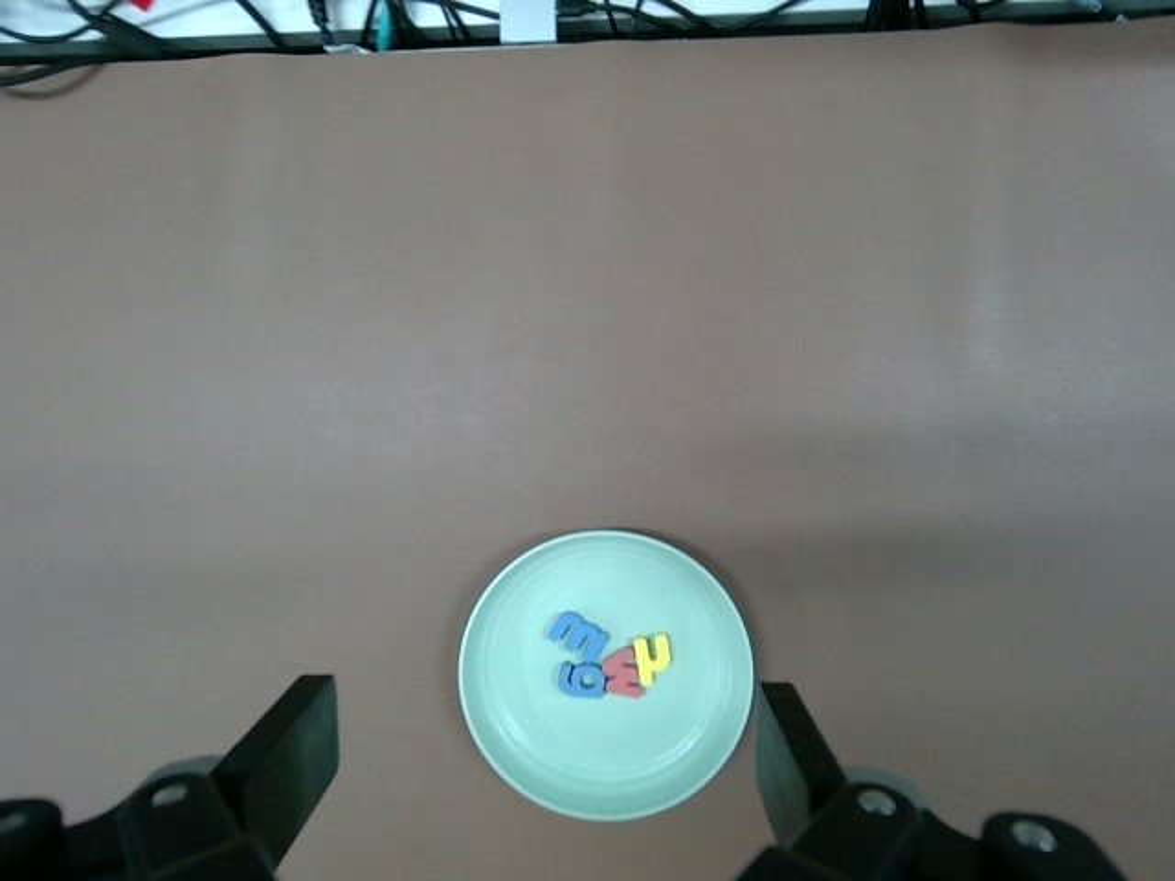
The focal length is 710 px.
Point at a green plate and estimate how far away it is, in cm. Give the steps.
Pixel: (551, 762)
Opposite edges: (459, 676), (753, 676)
Size in the image = 753 - 459 = 294 px
Physical size ~ 19.9 cm
Depth = focal length * physical size / size in the image = 710 * 19.9 / 294 = 48.1 cm
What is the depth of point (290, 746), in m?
0.127
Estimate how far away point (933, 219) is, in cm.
48.8
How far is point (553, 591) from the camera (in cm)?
50.1
